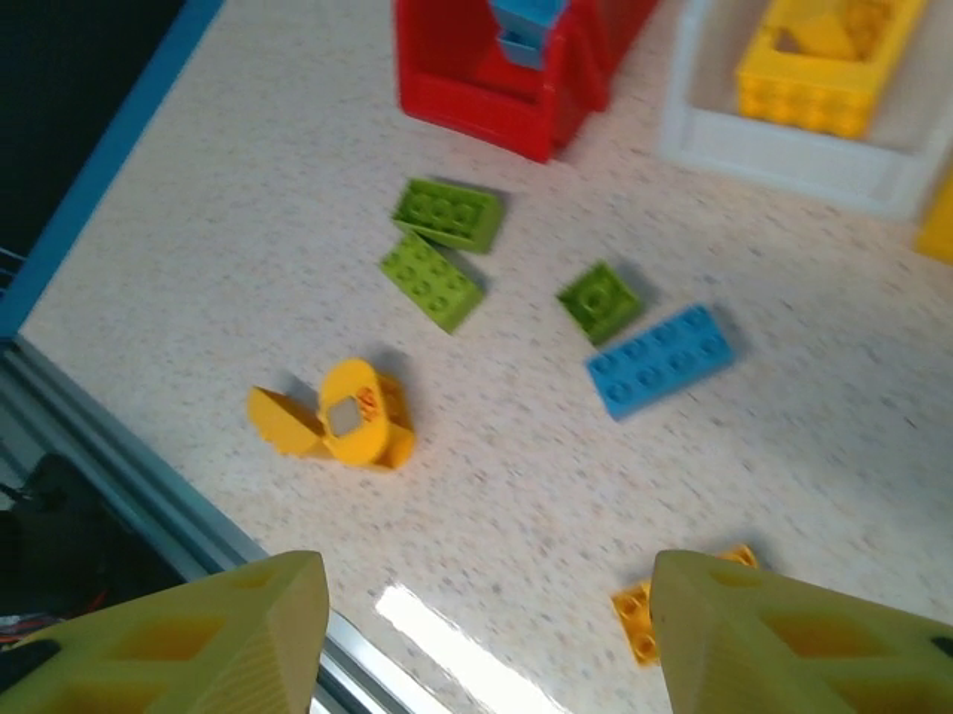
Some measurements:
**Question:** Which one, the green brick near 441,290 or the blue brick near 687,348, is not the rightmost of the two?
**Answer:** The green brick.

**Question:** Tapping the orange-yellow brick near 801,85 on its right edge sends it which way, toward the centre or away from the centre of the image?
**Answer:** Toward the centre.

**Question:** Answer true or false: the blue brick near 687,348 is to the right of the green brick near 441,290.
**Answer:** True.

